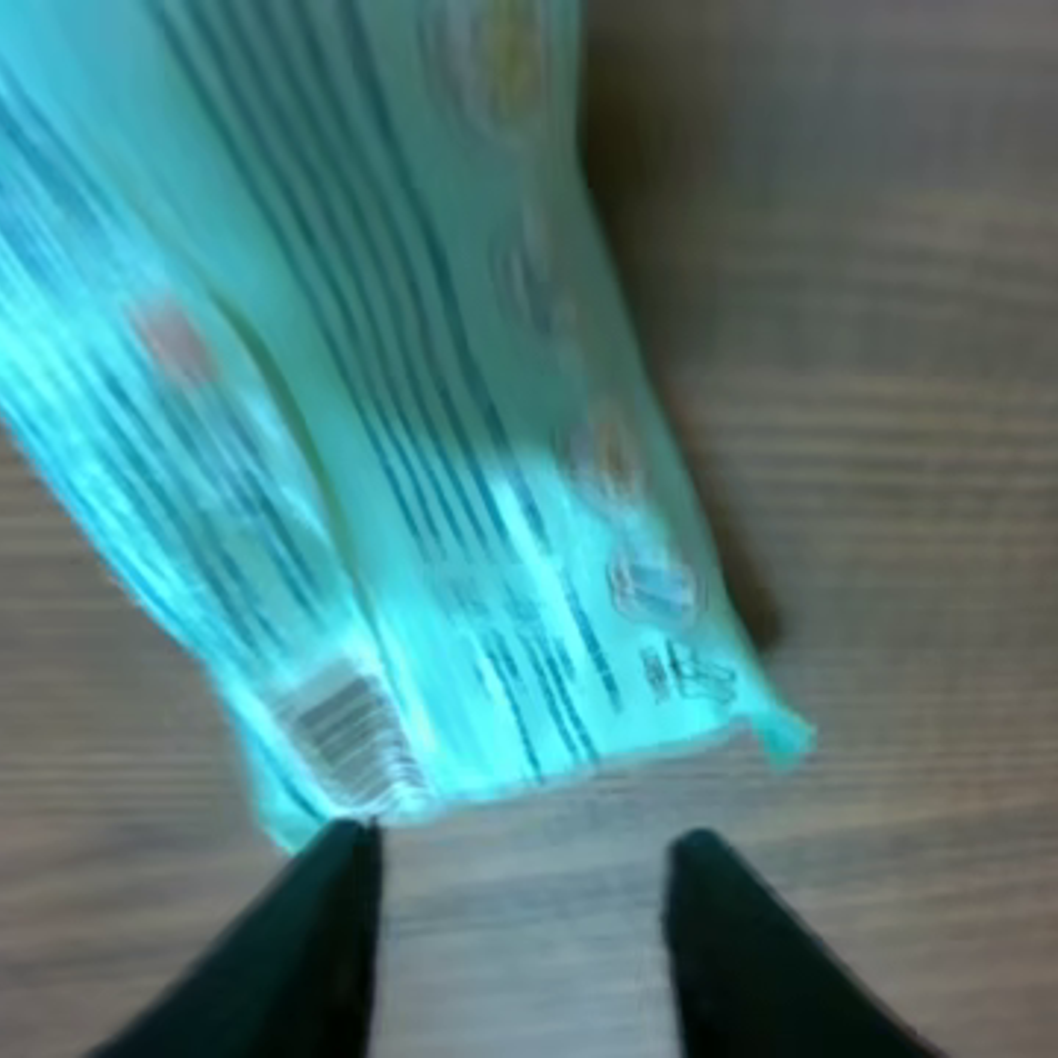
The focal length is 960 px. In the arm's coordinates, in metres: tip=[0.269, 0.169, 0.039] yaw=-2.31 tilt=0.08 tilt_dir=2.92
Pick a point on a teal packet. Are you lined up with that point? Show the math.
Teal packet: pixel (433, 539)
Going straight down, the gripper lands at: (524, 705)
Gap right in the image ≈ -0.011 m
Gap up in the image ≈ 0.024 m
Image right, in the arm's axes = (cos(yaw), sin(yaw)) = (cos(-2.31), sin(-2.31)) = (-0.674, -0.739)
Image up, in the arm's axes = (-sin(yaw), cos(yaw)) = (0.739, -0.674)
Move = gap right × image right + gap up × image up = -0.011 × (-0.674, -0.739) + 0.024 × (0.739, -0.674) = (0.025, -0.008) m
Target = tip + move = (0.269, 0.169) + (0.025, -0.008) = (0.294, 0.161) m
Length of the move = √(0.025² + (-0.008)²) = 0.026 m
Lined up (within 0.02 m)? 0.026 ≥ 0.02, so no
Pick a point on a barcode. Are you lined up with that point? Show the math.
Barcode: pixel (342, 721)
Going straight down, the gripper lands at: (524, 705)
Gap right in the image ≈ -0.023 m
Gap up in the image ≈ -0.003 m
Image right, in the arm's axes = (cos(yaw), sin(yaw)) = (cos(-2.31), sin(-2.31)) = (-0.674, -0.739)
Image up, in the arm's axes = (-sin(yaw), cos(yaw)) = (0.739, -0.674)
Move = gap right × image right + gap up × image up = -0.023 × (-0.674, -0.739) + (-0.003) × (0.739, -0.674) = (0.013, 0.019) m
Target = tip + move = (0.269, 0.169) + (0.013, 0.019) = (0.282, 0.188) m
Length of the move = √(0.013² + 0.019²) = 0.023 m
Lined up (within 0.02 m)? 0.023 ≥ 0.02, so no
